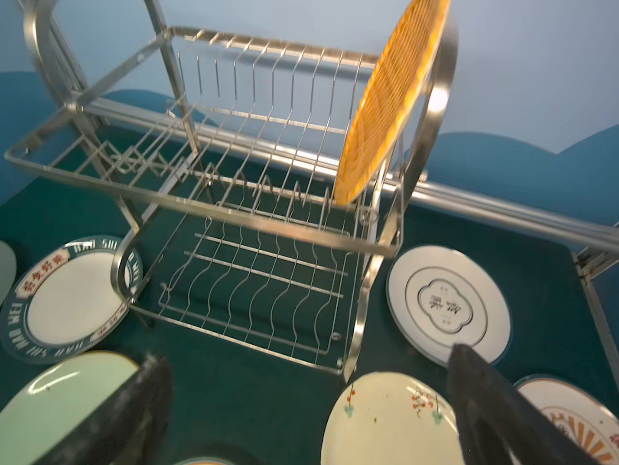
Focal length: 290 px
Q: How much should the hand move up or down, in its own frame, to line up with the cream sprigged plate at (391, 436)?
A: 333 mm down.
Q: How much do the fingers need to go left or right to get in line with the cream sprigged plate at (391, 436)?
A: 117 mm to the right.
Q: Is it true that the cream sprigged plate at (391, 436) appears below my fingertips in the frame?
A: Yes.
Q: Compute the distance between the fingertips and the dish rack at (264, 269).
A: Approximately 443 mm.
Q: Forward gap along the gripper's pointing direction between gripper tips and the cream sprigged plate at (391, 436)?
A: Approximately 152 mm.
